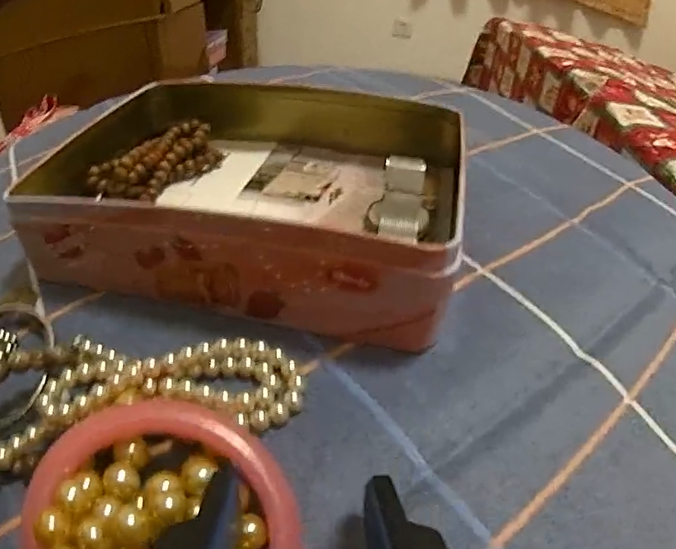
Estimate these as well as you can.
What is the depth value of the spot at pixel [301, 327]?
around 180 mm
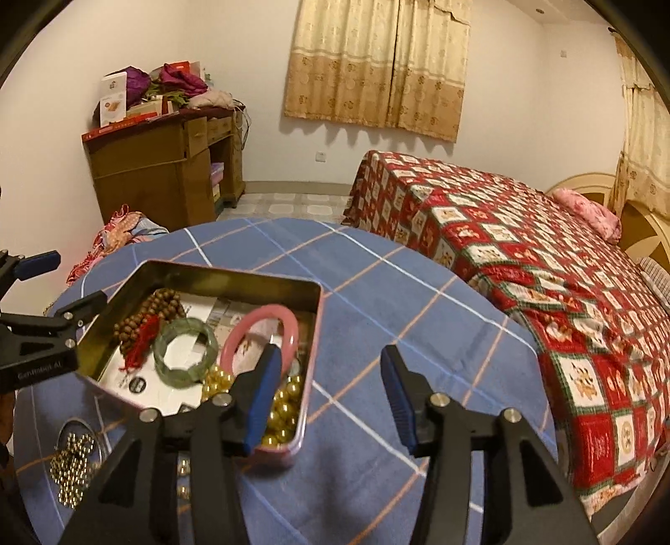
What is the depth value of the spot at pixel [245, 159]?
around 1976 mm
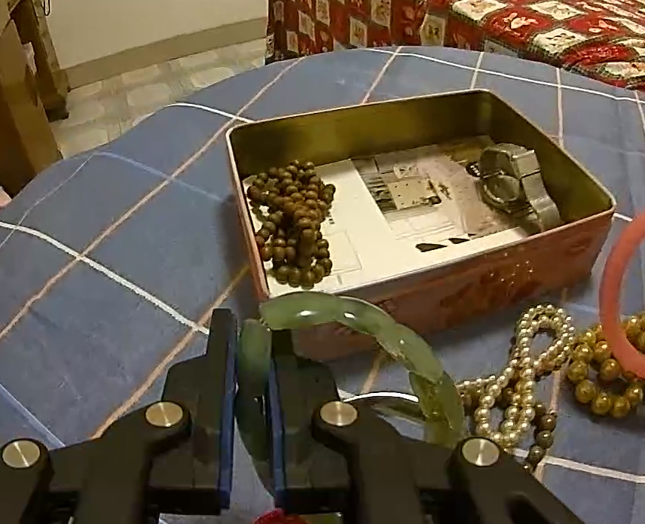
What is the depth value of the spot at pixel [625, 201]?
around 293 mm
